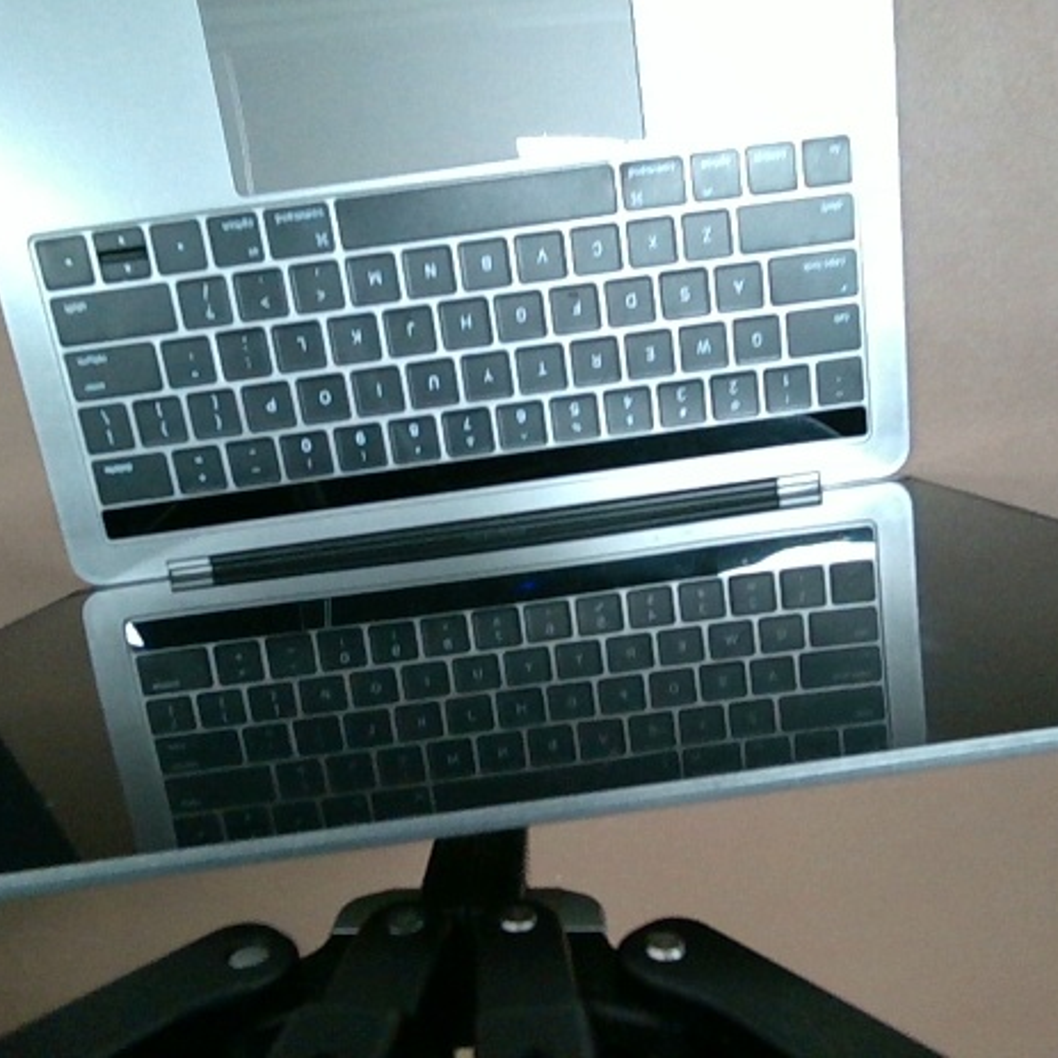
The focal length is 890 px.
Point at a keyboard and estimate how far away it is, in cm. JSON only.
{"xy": [618, 675], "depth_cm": 18.1}
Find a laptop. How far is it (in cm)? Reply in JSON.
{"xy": [455, 302], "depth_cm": 29.9}
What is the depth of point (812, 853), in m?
0.36
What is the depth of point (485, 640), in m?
0.21
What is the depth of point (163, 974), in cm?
10.6
